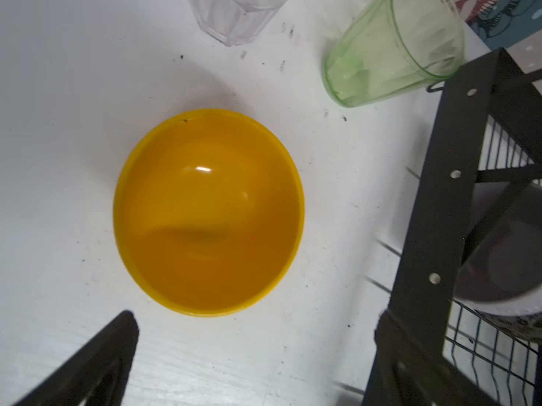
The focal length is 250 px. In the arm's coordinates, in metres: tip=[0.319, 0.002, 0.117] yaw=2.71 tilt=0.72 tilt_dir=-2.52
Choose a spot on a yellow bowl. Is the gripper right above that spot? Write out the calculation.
Yellow bowl: at (210, 209)
Spot straight below the gripper: (210, 283)
Error right in the image: about 0.007 m
Error up in the image: about 0.044 m
Image right, in the arm's axes = (cos(yaw), sin(yaw)) = (cos(2.71), sin(2.71)) = (-0.908, 0.418)
Image up, in the arm's axes = (-sin(yaw), cos(yaw)) = (-0.418, -0.908)
Move = error right * image right + error up * image up = 0.007 * (-0.908, 0.418) + 0.044 * (-0.418, -0.908) = (-0.025, -0.037) m
Goal = tip + move = (0.319, 0.002) + (-0.025, -0.037) = (0.294, -0.035) m
Length of the move = sqrt((-0.025)^2 + (-0.037)^2) = 0.045 m
Lined up (within 0.02 m)? 0.045 >= 0.02, so no
